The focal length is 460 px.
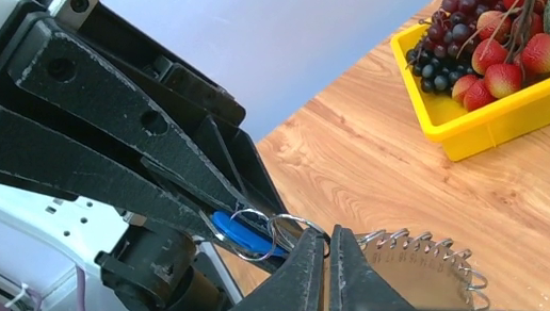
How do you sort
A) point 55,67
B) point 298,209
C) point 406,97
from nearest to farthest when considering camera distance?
point 55,67 < point 298,209 < point 406,97

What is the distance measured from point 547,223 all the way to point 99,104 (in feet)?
1.275

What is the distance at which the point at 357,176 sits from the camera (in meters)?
0.574

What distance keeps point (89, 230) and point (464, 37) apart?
0.457 metres

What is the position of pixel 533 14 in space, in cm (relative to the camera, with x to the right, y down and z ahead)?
(28.2, -15.5, 47.8)

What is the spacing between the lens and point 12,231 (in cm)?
72.4

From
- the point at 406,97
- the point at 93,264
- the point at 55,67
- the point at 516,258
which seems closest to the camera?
the point at 55,67

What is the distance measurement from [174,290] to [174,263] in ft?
0.088

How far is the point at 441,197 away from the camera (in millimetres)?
475

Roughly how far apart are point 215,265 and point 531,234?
1.232 ft

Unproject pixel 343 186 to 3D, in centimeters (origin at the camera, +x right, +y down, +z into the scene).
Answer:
(8.8, 4.0, 57.4)

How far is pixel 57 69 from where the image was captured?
15.5 cm

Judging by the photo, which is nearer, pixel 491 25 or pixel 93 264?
pixel 93 264

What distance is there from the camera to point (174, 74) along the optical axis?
0.198m

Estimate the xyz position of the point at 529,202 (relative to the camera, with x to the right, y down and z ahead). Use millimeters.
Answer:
(244, 45, 412)

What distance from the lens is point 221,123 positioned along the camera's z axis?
8.39 inches

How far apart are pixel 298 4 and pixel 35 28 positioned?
0.656 meters

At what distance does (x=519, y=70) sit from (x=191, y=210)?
16.72 inches

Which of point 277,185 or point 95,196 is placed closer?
point 95,196

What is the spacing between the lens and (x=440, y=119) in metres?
0.555

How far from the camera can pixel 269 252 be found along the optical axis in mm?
175

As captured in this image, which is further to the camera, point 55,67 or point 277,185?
point 277,185

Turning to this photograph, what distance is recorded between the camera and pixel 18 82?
0.150 metres
